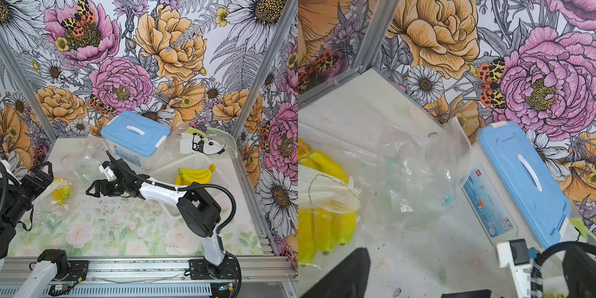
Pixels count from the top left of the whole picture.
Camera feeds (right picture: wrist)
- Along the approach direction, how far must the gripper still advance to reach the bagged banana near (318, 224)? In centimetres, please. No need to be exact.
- ~16 cm
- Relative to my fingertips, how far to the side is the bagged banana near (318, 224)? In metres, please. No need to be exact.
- 0.23 m to the left
